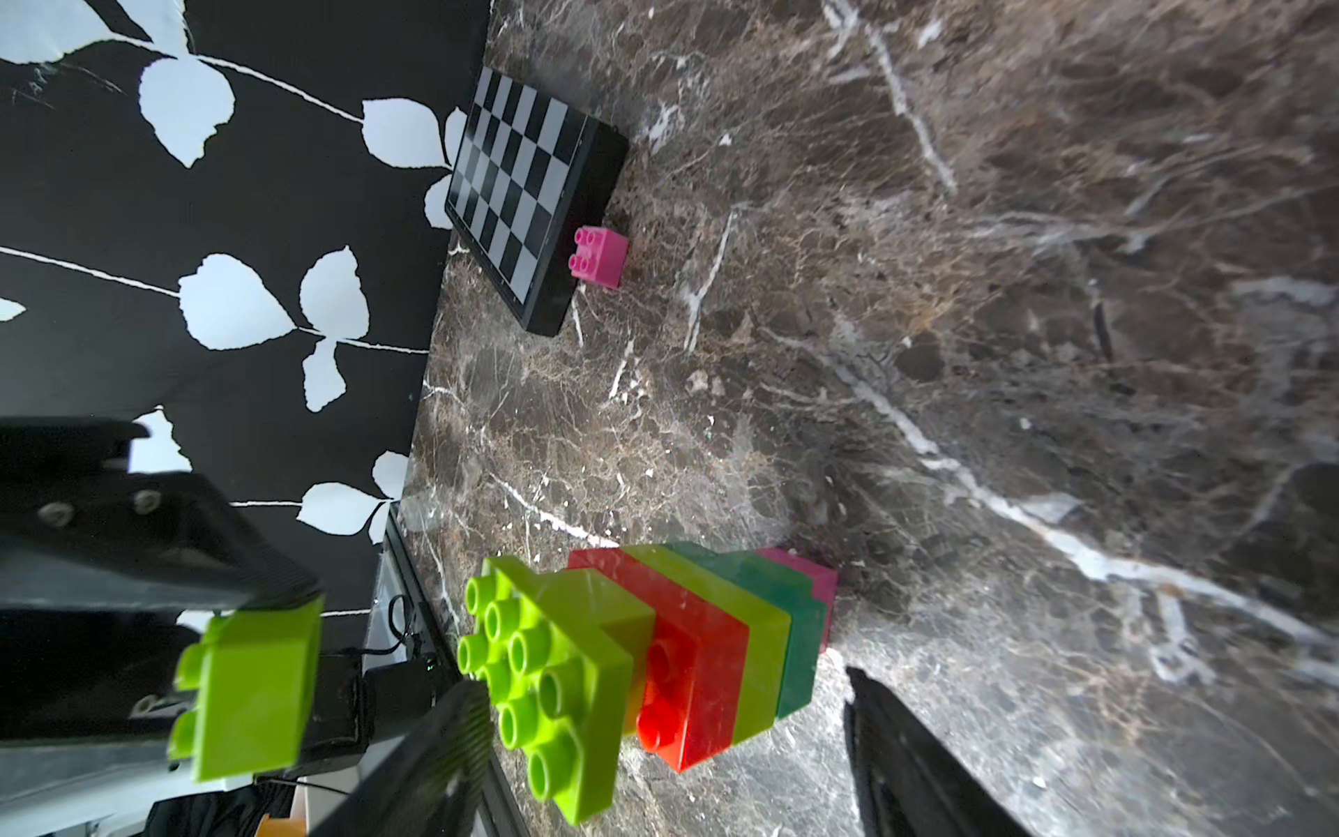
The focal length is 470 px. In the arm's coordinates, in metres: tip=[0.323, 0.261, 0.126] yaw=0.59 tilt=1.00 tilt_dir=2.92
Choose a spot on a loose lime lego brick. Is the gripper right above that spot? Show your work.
Loose lime lego brick: pixel (246, 688)
Spot straight below the gripper: (894, 624)
Offset right in the image ≈ -0.085 m
Offset up in the image ≈ -0.005 m
Image right, in the arm's axes = (cos(yaw), sin(yaw)) = (cos(0.59), sin(0.59)) = (0.831, 0.556)
Image up, in the arm's axes = (-sin(yaw), cos(yaw)) = (-0.556, 0.831)
Move = offset right × image right + offset up × image up = -0.085 × (0.831, 0.556) + (-0.005) × (-0.556, 0.831) = (-0.068, -0.051) m
Goal = tip + move = (0.323, 0.261) + (-0.068, -0.051) = (0.255, 0.210) m
Length of the move = √((-0.068)² + (-0.051)²) = 0.085 m
Lined up (within 0.02 m)? 0.085 ≥ 0.02, so no
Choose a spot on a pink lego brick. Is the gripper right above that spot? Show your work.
Pink lego brick: pixel (600, 254)
Spot straight below the gripper: (894, 624)
Offset right in the image ≈ -0.155 m
Offset up in the image ≈ 0.191 m
Image right, in the arm's axes = (cos(yaw), sin(yaw)) = (cos(0.59), sin(0.59)) = (0.831, 0.556)
Image up, in the arm's axes = (-sin(yaw), cos(yaw)) = (-0.556, 0.831)
Move = offset right × image right + offset up × image up = -0.155 × (0.831, 0.556) + 0.191 × (-0.556, 0.831) = (-0.235, 0.073) m
Goal = tip + move = (0.323, 0.261) + (-0.235, 0.073) = (0.088, 0.334) m
Length of the move = √((-0.235)² + 0.073²) = 0.246 m
Lined up (within 0.02 m)? 0.246 ≥ 0.02, so no
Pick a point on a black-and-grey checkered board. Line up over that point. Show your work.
Black-and-grey checkered board: pixel (529, 195)
Spot straight below the gripper: (894, 624)
Offset right in the image ≈ -0.234 m
Offset up in the image ≈ 0.267 m
Image right, in the arm's axes = (cos(yaw), sin(yaw)) = (cos(0.59), sin(0.59)) = (0.831, 0.556)
Image up, in the arm's axes = (-sin(yaw), cos(yaw)) = (-0.556, 0.831)
Move = offset right × image right + offset up × image up = -0.234 × (0.831, 0.556) + 0.267 × (-0.556, 0.831) = (-0.343, 0.092) m
Goal = tip + move = (0.323, 0.261) + (-0.343, 0.092) = (-0.020, 0.353) m
Length of the move = √((-0.343)² + 0.092²) = 0.355 m
Lined up before moving (within 0.02 m)? 0.355 ≥ 0.02, so no
